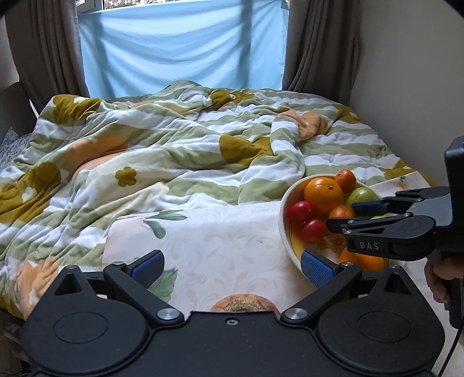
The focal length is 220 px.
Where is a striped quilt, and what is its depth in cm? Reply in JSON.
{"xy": [97, 161], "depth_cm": 60.4}
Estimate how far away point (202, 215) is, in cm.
30.6
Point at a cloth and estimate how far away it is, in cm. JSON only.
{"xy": [322, 47], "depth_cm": 98.8}
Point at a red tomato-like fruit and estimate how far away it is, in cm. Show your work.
Location: (313, 232)
Edge pixels: (303, 241), (323, 222)
Size in pixels = √((323 - 303)² + (241 - 222)²) = 28 px
Actual size ≈ 3.4 cm
Distance = focal length × actual size / size in pixels = 220 × 3.4 / 28 = 26.7 cm
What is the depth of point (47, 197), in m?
0.555
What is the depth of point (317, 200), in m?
0.268
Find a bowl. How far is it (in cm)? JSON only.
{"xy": [295, 195], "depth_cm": 29.2}
